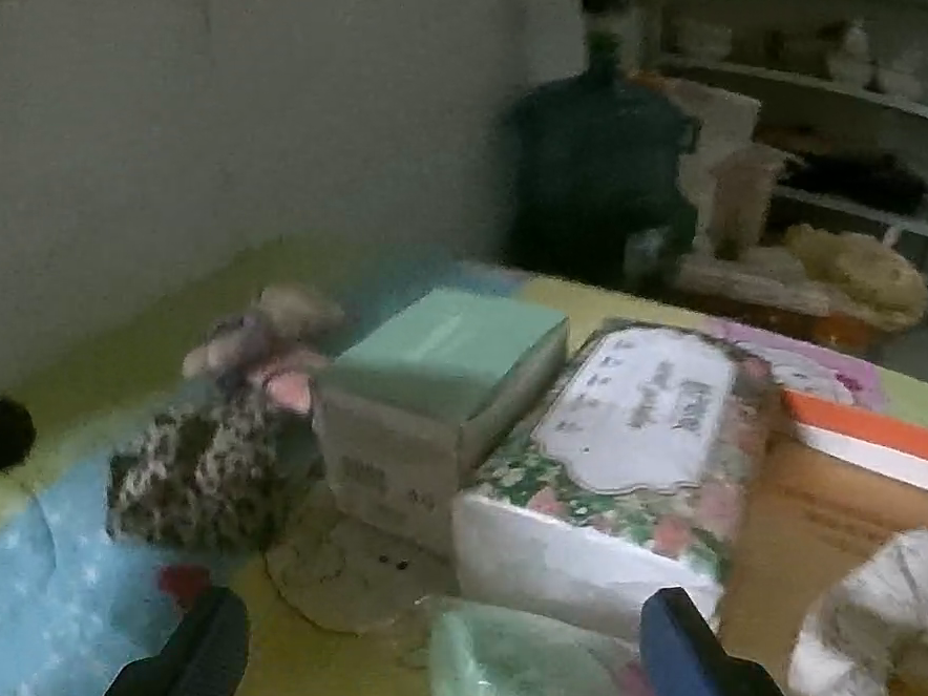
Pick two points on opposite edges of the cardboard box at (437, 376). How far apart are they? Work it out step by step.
True span ~ 10.5 cm
Edge pixels: (354, 516), (486, 296)
Apparent span = sqrt((486 - 354)**2 + (516 - 296)**2) = 257 px
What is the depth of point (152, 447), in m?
0.26
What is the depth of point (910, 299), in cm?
94.7
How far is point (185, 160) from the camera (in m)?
0.45
